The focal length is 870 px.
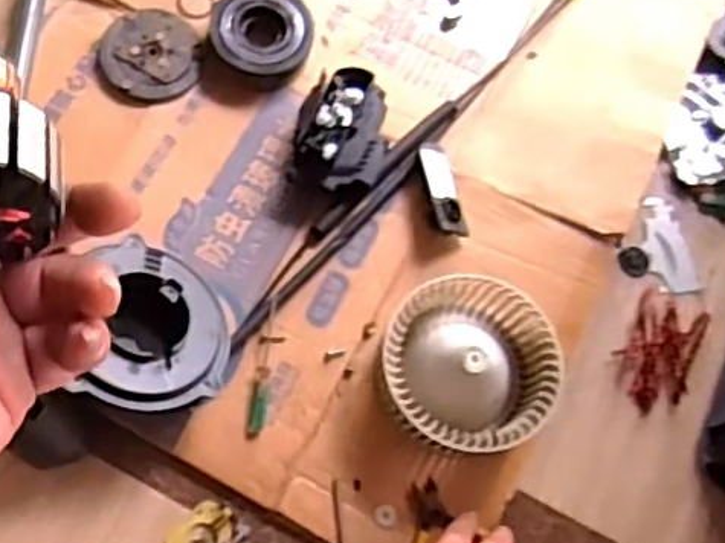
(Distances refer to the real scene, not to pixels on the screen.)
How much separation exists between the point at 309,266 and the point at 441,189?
0.145 metres

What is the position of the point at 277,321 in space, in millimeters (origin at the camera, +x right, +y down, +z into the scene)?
(-80, 44, 789)

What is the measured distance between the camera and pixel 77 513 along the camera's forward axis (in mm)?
715

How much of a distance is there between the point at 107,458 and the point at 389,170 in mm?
371

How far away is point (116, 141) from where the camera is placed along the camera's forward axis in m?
0.824

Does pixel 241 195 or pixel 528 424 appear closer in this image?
pixel 528 424

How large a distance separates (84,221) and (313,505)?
1.722 ft

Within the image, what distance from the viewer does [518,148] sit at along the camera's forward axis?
892mm

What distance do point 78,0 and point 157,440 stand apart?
0.466 metres

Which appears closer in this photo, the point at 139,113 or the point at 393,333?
the point at 393,333

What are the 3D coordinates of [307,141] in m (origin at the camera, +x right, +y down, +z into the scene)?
(-0.053, -0.122, 0.803)

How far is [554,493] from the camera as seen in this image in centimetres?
82.1

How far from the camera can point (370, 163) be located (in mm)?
816

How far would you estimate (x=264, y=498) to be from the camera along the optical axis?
2.439ft

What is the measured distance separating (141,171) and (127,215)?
1.868 ft

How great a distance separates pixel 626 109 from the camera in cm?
90.2

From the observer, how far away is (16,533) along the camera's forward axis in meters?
0.702

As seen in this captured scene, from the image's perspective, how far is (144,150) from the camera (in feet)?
2.709

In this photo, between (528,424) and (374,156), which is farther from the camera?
(374,156)

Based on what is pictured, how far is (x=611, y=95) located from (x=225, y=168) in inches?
15.57

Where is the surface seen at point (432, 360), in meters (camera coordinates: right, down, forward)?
(0.055, 0.073, 0.740)
